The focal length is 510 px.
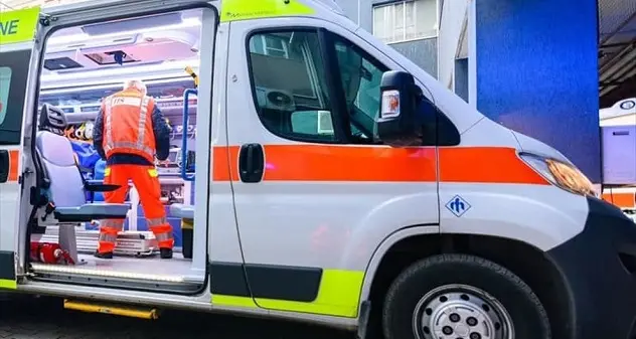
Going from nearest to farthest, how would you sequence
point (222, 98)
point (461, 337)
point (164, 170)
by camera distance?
point (461, 337)
point (222, 98)
point (164, 170)

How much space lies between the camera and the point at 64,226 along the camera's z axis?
14.6 feet

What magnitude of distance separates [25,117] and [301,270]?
2.38 m

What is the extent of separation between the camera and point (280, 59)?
310 cm

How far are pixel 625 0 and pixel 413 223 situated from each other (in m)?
5.54

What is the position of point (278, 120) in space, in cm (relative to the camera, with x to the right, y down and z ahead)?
(-24, -29, 303)

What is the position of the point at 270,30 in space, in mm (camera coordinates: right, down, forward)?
(-292, -848, 3102)

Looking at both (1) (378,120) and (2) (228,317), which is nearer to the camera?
(1) (378,120)

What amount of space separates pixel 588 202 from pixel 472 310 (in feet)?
2.69

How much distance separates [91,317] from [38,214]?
0.99 metres

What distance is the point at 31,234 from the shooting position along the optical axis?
388 cm

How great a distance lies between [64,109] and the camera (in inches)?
283

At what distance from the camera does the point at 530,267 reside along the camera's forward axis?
2.73 metres

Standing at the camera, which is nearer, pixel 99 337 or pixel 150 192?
pixel 99 337

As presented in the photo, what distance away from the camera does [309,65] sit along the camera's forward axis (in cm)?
302

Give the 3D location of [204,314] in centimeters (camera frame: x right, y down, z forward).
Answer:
(-97, 124, 434)

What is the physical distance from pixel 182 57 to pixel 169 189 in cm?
168

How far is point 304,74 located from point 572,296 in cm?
187

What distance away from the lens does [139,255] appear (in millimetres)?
5148

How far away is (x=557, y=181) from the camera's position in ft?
8.65

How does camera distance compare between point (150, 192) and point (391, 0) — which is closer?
point (150, 192)

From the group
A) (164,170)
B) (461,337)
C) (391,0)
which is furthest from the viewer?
(391,0)

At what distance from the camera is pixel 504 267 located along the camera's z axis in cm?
271
